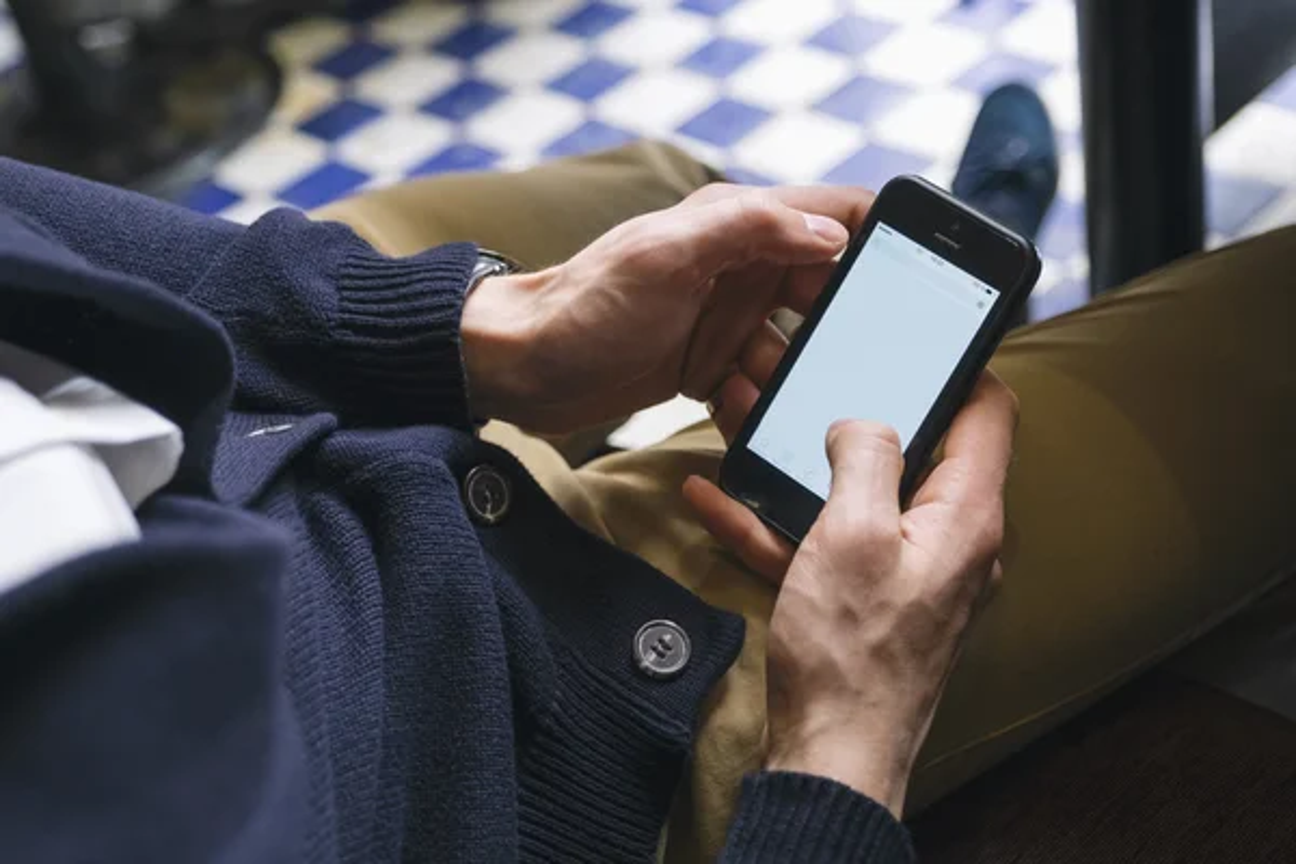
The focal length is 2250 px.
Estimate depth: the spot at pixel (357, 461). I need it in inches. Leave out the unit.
26.7
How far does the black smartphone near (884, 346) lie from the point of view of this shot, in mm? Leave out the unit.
739
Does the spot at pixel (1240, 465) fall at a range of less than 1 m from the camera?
Yes.
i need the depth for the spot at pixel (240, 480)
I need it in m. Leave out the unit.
0.654
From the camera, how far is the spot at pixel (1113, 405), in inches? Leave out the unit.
29.3
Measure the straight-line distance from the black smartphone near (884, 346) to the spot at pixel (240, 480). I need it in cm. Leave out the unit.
21.7
